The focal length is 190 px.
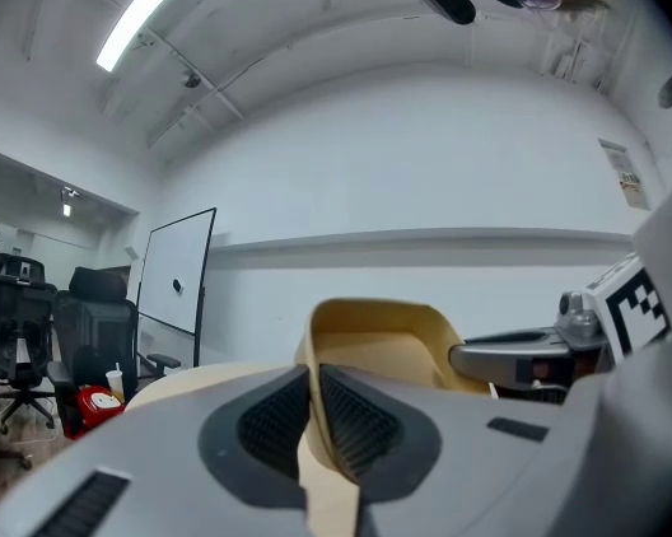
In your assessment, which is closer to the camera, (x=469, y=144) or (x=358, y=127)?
(x=469, y=144)

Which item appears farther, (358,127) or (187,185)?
(187,185)

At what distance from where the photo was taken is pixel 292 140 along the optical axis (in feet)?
4.460

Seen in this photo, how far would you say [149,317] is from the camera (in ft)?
4.017

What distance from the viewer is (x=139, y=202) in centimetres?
177.7

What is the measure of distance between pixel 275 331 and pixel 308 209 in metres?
0.825

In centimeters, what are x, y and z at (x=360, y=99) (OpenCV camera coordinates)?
(23.6, -134.7, 126.2)

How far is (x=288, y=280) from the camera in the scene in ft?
4.077

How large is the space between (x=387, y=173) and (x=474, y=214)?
51.8 centimetres

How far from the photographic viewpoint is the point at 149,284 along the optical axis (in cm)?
131.5

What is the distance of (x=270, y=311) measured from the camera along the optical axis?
123.5 centimetres

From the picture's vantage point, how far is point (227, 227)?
1.346m

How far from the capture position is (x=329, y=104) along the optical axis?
134.6 centimetres

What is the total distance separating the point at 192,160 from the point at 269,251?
6.322 ft

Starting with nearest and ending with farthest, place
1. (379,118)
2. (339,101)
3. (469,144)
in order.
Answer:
(469,144), (379,118), (339,101)

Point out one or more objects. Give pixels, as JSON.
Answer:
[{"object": "table", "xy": [187, 382]}]

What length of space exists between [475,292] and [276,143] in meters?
1.765

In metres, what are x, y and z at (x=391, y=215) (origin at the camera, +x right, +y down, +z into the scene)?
(0.294, -0.277, 0.990)
